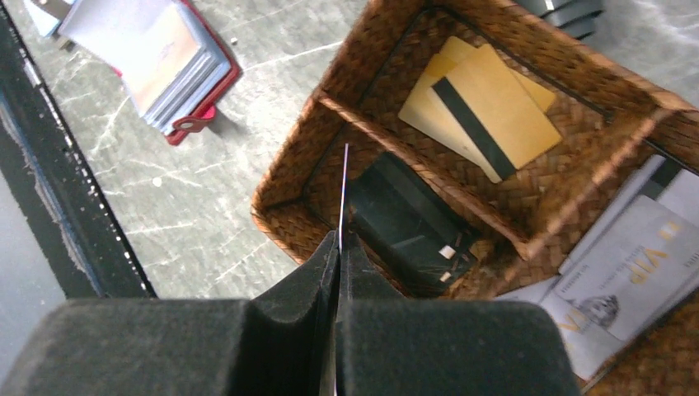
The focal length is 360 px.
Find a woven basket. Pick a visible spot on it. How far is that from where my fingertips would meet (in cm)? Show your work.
Where the fingertips would meet: pixel (342, 241), depth ≈ 14.9 cm
Woven basket: pixel (530, 201), depth ≈ 25.4 cm
Ahead = object depth − fingertip depth = 25.4 − 14.9 = 10.5 cm
Right of the fingertips ≈ 13.0 cm
Down from the fingertips ≈ -1.5 cm
Distance = √(ahead² + right² + down²) = √(10.5² + 13.0² + (-1.5)²) = 16.8 cm
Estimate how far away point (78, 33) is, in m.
0.323
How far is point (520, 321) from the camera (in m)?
0.032
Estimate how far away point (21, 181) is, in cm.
42.0
